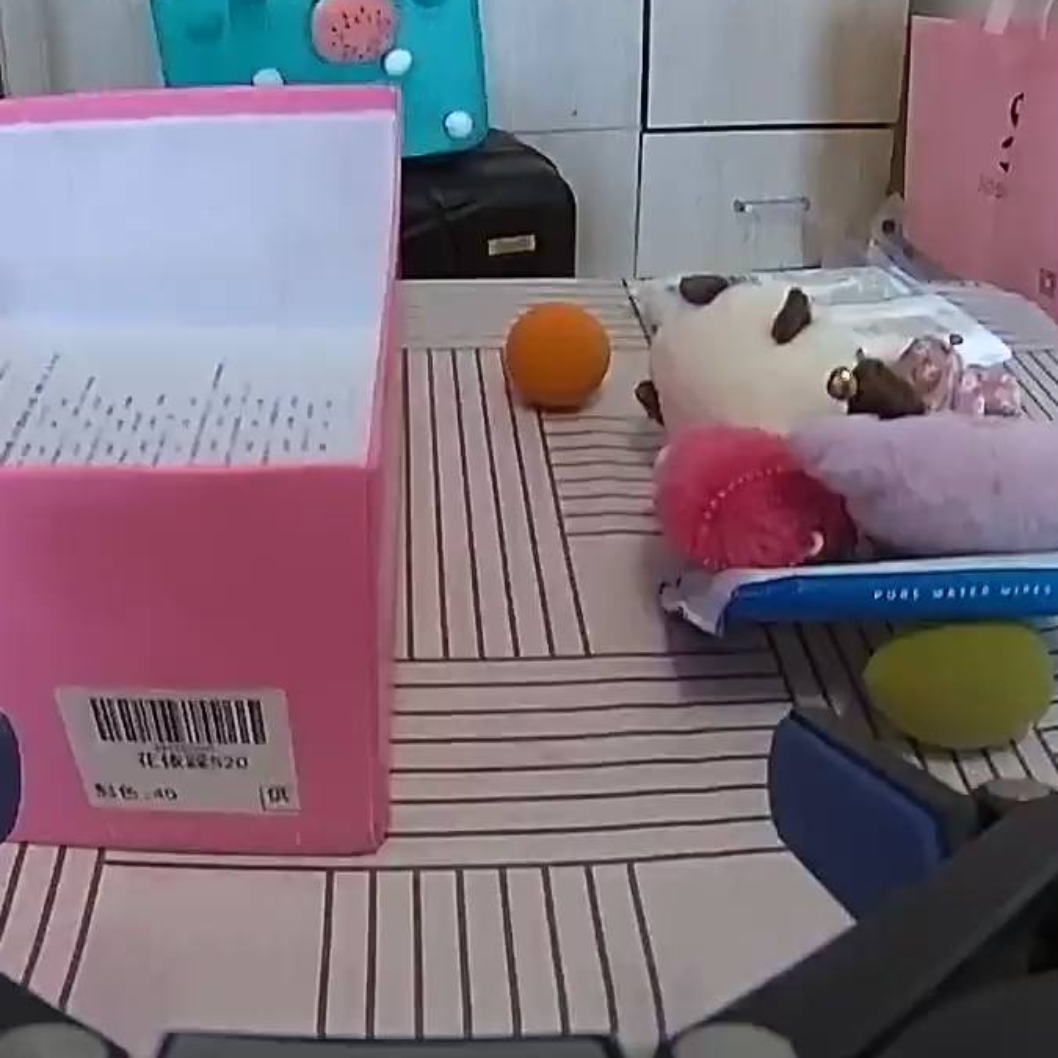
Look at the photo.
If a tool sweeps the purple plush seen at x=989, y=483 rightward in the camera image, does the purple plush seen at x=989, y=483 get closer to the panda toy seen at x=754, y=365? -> no
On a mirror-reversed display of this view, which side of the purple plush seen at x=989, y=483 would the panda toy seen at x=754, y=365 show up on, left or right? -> right
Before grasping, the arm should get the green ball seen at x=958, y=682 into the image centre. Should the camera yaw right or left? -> right
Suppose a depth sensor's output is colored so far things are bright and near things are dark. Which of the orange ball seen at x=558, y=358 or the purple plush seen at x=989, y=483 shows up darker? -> the purple plush
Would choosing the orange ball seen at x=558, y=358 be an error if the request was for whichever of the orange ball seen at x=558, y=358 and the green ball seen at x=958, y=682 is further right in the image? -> yes
